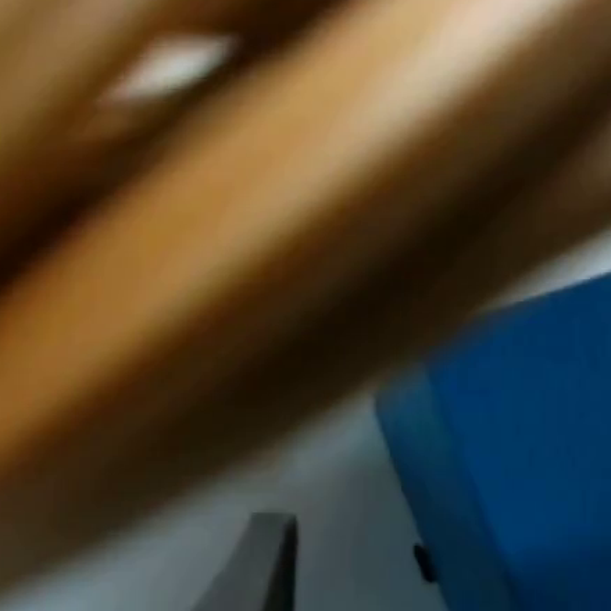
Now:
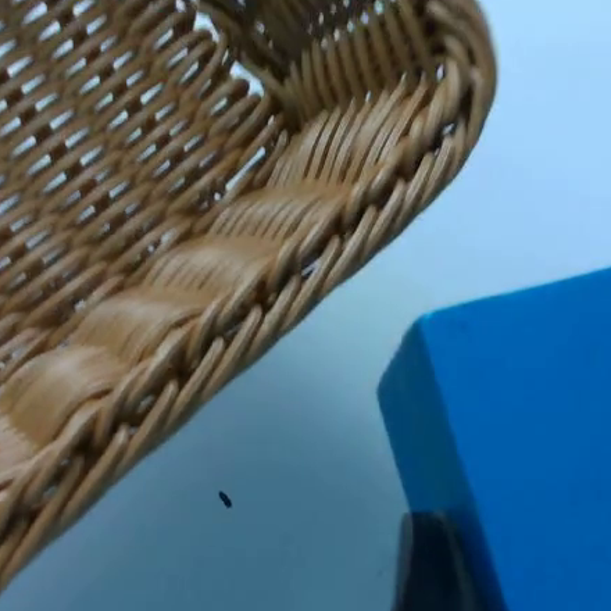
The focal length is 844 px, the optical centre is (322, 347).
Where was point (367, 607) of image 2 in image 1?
out of view
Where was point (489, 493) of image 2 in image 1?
moved
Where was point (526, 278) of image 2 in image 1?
out of view
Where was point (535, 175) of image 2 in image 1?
out of view
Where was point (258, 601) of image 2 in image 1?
out of view
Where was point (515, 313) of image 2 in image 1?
moved
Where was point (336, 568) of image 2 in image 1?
out of view
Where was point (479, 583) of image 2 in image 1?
on the gripper
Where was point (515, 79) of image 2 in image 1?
out of view
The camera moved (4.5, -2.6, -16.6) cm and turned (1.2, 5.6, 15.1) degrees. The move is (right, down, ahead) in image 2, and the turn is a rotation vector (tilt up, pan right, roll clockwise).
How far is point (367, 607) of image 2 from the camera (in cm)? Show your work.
Same point in image 1: out of view, so can't triangulate
Depth ≈ 31.3 cm
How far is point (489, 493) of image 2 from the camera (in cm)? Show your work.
Same point in image 1: it moved, so can't triangulate
Depth ≈ 10.2 cm
